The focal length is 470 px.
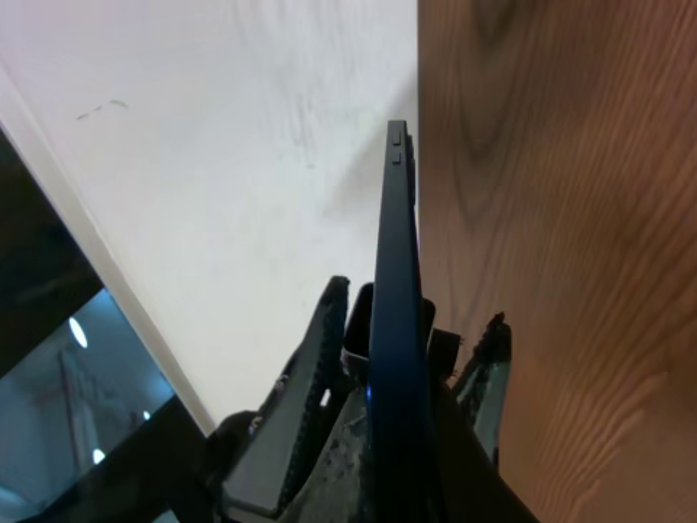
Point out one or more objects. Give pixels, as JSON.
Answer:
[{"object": "phone", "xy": [395, 218]}]

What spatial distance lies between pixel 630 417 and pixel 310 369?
0.426m

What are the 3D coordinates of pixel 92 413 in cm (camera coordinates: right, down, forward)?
(-121.2, 72.2, 233.5)

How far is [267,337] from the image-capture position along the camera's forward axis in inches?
24.62

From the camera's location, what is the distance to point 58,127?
0.378 meters

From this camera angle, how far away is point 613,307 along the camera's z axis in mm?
398

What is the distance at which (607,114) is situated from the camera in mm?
327

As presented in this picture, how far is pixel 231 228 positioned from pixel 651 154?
386 millimetres

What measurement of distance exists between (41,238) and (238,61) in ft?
5.420

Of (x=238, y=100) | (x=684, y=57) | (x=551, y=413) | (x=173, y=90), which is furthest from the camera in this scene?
(x=551, y=413)

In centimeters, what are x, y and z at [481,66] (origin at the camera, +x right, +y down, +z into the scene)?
(12.2, -17.8, 41.9)

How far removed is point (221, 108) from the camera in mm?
424

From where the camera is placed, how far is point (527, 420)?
612 millimetres

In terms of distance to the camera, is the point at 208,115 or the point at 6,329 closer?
the point at 208,115

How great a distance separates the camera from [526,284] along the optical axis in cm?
49.4

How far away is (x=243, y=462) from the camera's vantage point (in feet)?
0.505

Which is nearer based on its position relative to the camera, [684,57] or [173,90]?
[684,57]

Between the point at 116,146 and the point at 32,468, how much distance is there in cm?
254.7
